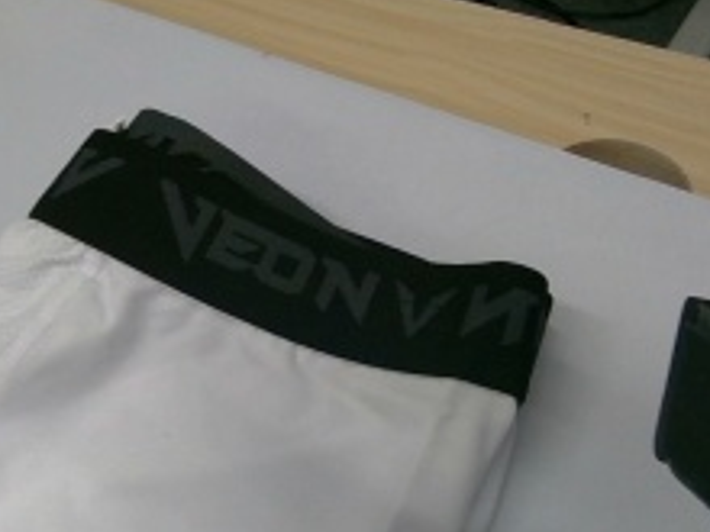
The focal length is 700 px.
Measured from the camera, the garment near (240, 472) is 19 centimeters away.
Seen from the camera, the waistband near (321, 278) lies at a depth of 20 centimeters.
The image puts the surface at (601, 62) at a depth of 32 centimeters.
